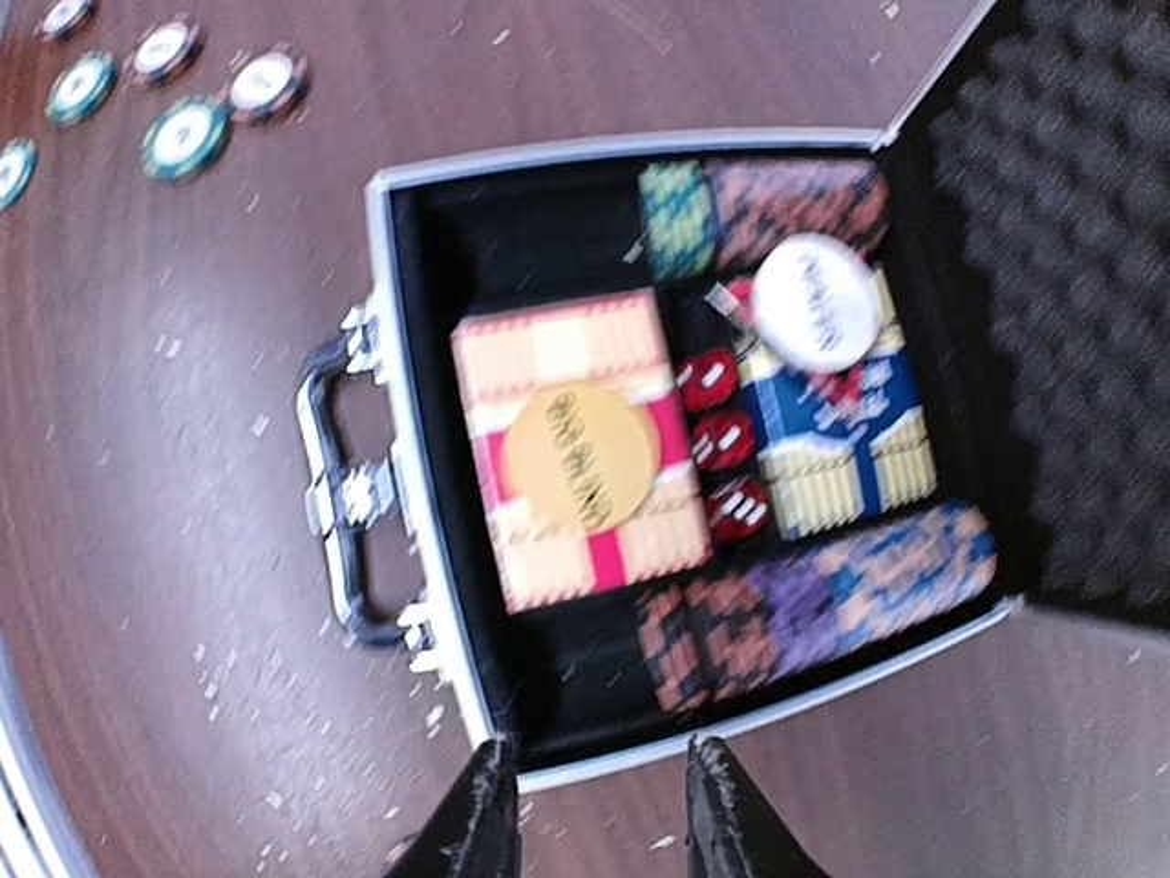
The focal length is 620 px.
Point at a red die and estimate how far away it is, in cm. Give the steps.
Pixel: (724, 439)
Edge pixels: (723, 412), (723, 469)
Size in the image = 469 − 412 = 57 px
Actual size ≈ 1.9 cm
Distance = focal length × actual size / size in the image = 620 × 1.9 / 57 = 20.7 cm
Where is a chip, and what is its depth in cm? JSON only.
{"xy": [185, 141], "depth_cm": 20.6}
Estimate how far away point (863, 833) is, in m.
0.213
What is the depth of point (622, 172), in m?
0.208
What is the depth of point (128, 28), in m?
0.209
